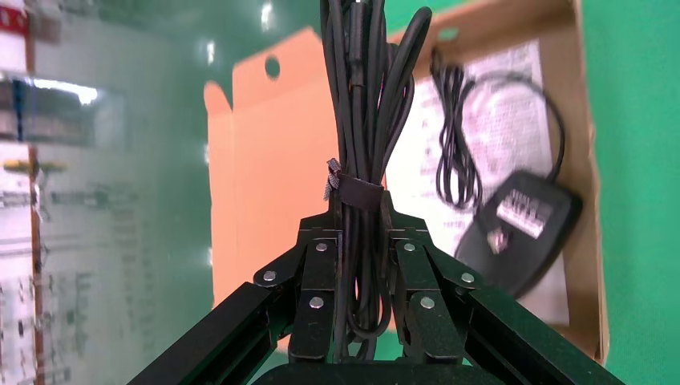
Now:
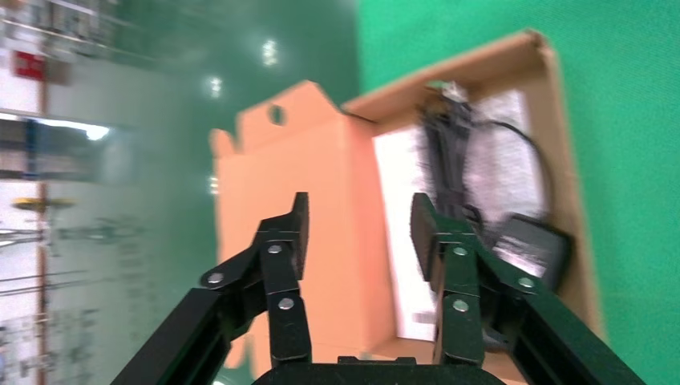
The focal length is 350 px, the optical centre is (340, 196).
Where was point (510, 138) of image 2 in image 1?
[522, 94]
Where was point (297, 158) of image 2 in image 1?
[295, 116]
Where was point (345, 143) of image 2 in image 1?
hidden
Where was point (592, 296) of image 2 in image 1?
[598, 259]
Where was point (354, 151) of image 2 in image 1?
hidden
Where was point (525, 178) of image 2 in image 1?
[536, 136]
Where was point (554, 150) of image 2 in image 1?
[569, 106]
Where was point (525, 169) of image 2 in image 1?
[536, 127]
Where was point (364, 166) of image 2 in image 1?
hidden
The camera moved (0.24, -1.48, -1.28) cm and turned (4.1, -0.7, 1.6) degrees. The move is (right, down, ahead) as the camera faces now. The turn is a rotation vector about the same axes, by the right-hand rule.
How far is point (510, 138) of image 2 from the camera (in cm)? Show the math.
Match in image 1: (522, 94)
Lens distortion: small
Corrected for the turn = (522, 94) rotated by (-4.1, 0.7, -1.6) degrees = (521, 115)
Parallax in y = 115 − 138 = -23 px
Pixels from centre = 115 − 196 = -81 px
Depth = (focal length × move down − pixels from centre × move ahead) / parallax = (350 × (-1.48) − (-81) × (-1.28)) / (-23) = (-518 − 103.68) / (-23) = -621.68 / (-23) = 27.0 cm
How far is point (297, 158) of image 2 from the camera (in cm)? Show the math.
Match in image 1: (295, 116)
Lens distortion: small
Corrected for the turn = (295, 116) rotated by (-4.1, 0.7, -1.6) degrees = (298, 143)
Parallax in y = 143 − 158 = -15 px
Pixels from centre = 143 − 196 = -53 px
Depth = (focal length × move down − pixels from centre × move ahead) / parallax = (350 × (-1.48) − (-53) × (-1.28)) / (-15) = (-518 − 67.84) / (-15) = -585.84 / (-15) = 39.1 cm
